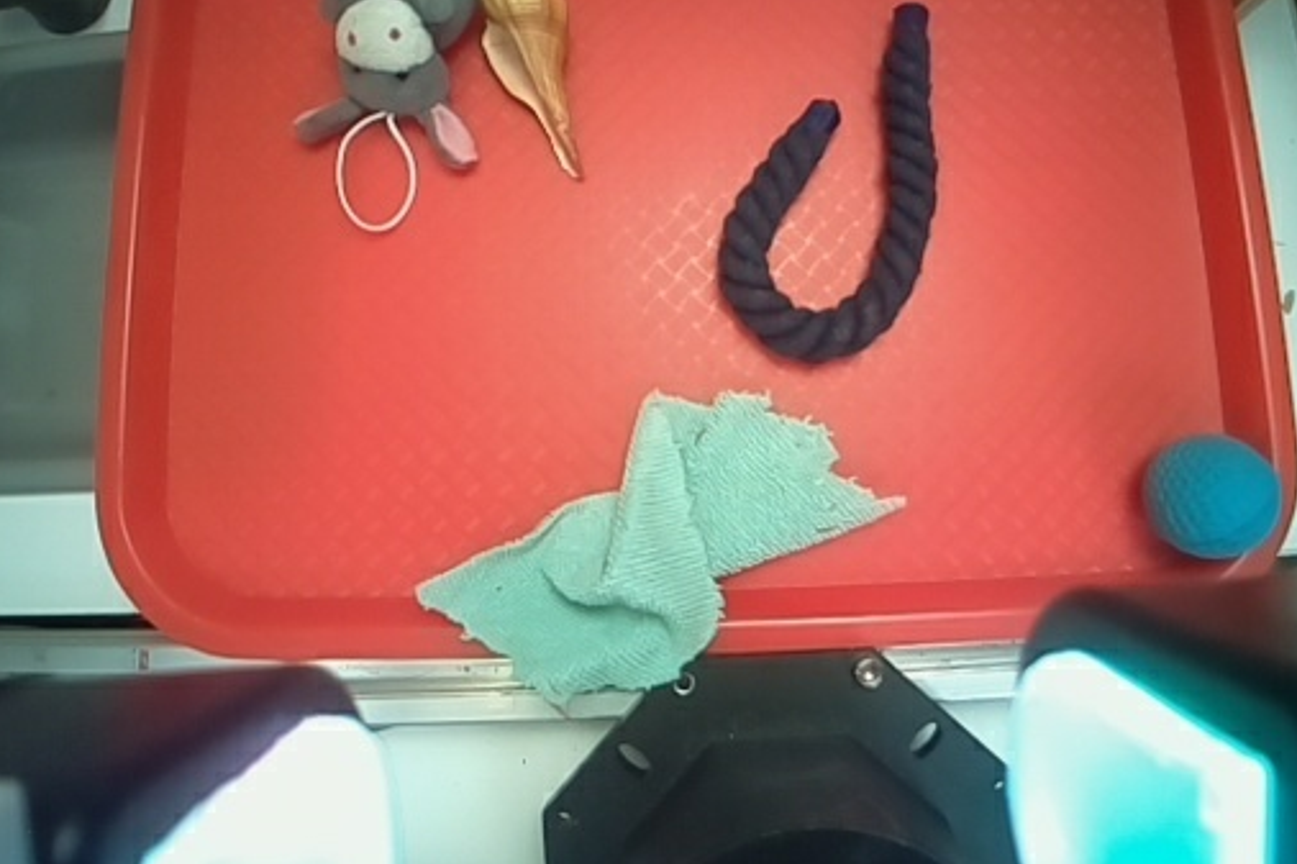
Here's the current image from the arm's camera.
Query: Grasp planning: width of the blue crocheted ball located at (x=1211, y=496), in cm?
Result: 4.3 cm
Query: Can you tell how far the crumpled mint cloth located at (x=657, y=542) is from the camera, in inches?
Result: 10.6 in
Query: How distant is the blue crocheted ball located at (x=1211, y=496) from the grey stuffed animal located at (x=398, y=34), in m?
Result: 0.304 m
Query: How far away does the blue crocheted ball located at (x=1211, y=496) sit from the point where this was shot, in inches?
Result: 10.5 in
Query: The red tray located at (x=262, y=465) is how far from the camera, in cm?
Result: 28.9 cm
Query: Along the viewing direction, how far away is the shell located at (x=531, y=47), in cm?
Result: 28.3 cm
